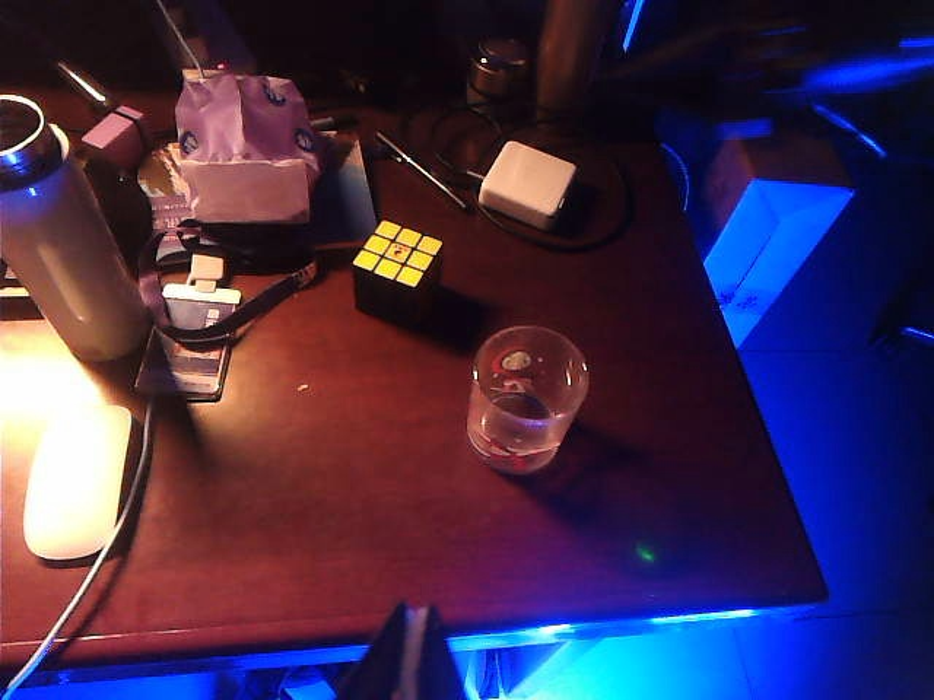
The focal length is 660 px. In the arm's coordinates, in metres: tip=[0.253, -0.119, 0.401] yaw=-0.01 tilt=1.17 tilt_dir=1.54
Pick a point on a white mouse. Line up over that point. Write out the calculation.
White mouse: at (76, 477)
Where the gripper would land: below the image
Error right in the image ~ -0.250 m
Error up in the image ~ 0.179 m
Image right, in the arm's axes = (cos(yaw), sin(yaw)) = (cos(-0.01), sin(-0.01)) = (1.000, -0.010)
Image up, in the arm's axes = (-sin(yaw), cos(yaw)) = (0.010, 1.000)
Move = error right * image right + error up * image up = -0.250 * (1.000, -0.010) + 0.179 * (0.010, 1.000) = (-0.248, 0.181) m
Goal = tip + move = (0.253, -0.119) + (-0.248, 0.181) = (0.005, 0.062) m
Length of the move = sqrt((-0.248)**2 + 0.181**2) = 0.307 m
Already lined up (within 0.02 m)? 0.307 >= 0.02, so no
